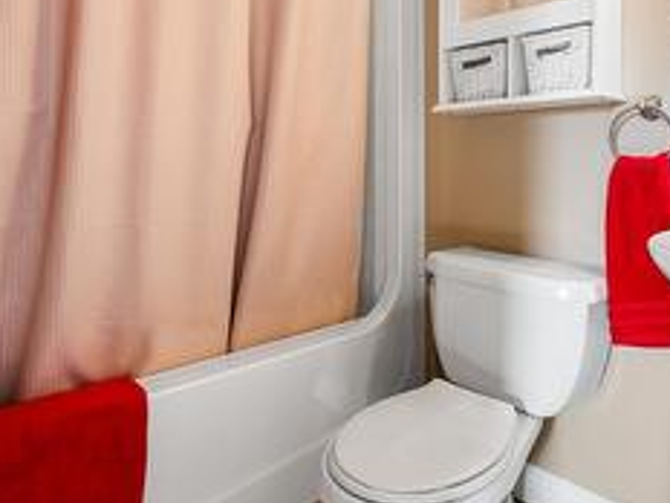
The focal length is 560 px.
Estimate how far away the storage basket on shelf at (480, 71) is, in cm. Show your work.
Endpoints: (477, 43), (477, 102)
Actual size: about 15.0 cm
Apparent size = 102 - 43 = 59 px
Depth = focal length * actual size / apparent size = 560 * 15.0 / 59 = 142.4 cm
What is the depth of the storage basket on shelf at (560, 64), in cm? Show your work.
Endpoints: (555, 28), (555, 94)
Actual size: about 15.1 cm
Apparent size = 94 - 28 = 66 px
Depth = focal length * actual size / apparent size = 560 * 15.1 / 66 = 128.1 cm
